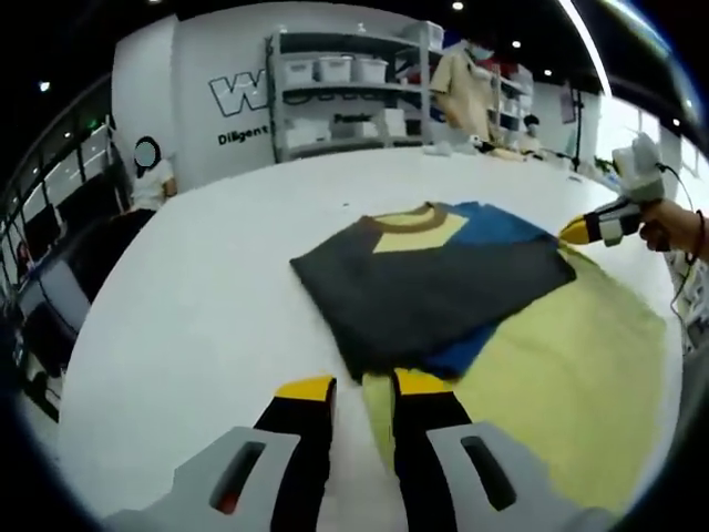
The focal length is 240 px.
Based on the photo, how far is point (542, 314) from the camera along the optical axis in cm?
16.3

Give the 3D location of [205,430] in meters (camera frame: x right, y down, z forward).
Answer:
(-0.099, 0.107, 0.099)

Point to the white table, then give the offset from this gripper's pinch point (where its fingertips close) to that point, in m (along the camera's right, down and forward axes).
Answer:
(199, 288), offset (-0.174, -0.024, 0.093)

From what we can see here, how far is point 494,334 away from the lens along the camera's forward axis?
0.510 feet

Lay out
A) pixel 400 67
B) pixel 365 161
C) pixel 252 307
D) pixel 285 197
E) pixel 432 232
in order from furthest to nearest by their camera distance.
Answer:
pixel 400 67, pixel 365 161, pixel 285 197, pixel 432 232, pixel 252 307

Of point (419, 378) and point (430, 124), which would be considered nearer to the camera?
point (419, 378)

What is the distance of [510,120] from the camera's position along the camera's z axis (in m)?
2.947

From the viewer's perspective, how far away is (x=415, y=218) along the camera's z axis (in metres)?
0.316

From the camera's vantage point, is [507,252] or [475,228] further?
[475,228]

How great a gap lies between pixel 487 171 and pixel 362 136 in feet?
5.841

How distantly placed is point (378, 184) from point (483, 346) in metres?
0.402

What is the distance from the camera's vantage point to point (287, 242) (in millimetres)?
288

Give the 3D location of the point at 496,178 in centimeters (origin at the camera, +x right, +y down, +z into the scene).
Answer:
(38.9, -24.4, 55.3)

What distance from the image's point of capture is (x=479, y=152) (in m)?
1.039

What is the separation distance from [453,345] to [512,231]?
0.751 feet

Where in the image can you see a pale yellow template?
(554, 377)

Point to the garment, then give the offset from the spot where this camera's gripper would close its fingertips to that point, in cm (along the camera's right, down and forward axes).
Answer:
(425, 277), offset (6.4, -3.9, 8.7)

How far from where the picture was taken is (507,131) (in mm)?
2878

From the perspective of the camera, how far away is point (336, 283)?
0.691 feet

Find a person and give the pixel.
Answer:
(465,83)

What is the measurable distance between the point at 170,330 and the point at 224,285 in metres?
0.080
